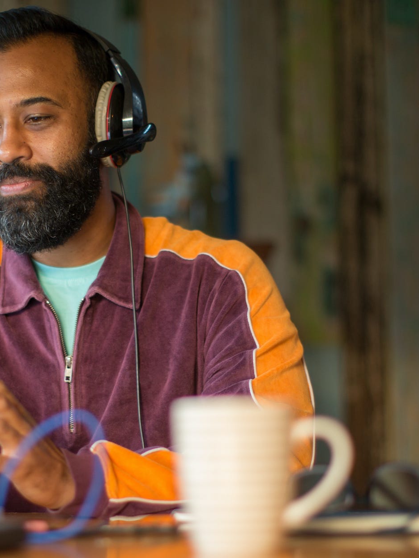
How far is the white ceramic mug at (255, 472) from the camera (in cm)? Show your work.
Opposite edges: (176, 470), (352, 470)
Actual size ≈ 12.1 cm
Size in pixels = 352 - 176 = 176 px
Focal length ≈ 930 px
Distance from the camera = focal length × actual size / size in pixels = 930 × 12.1 / 176 = 63.9 cm
